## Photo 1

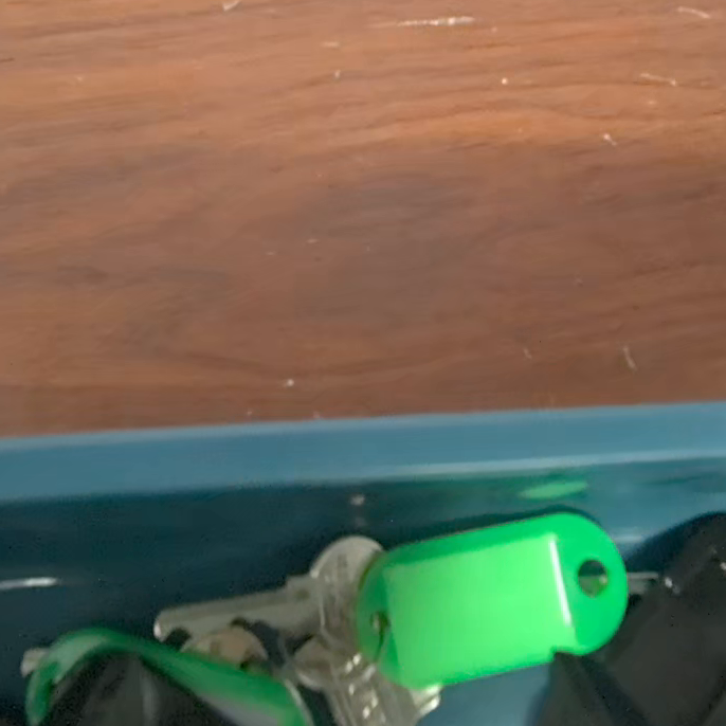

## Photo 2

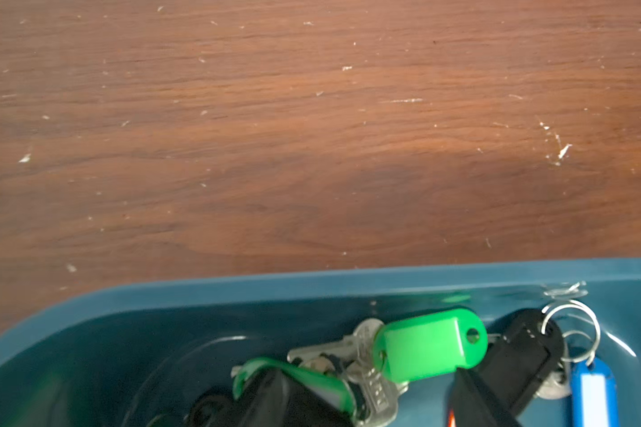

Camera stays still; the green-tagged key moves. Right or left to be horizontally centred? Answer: left
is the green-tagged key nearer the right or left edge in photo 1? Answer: right
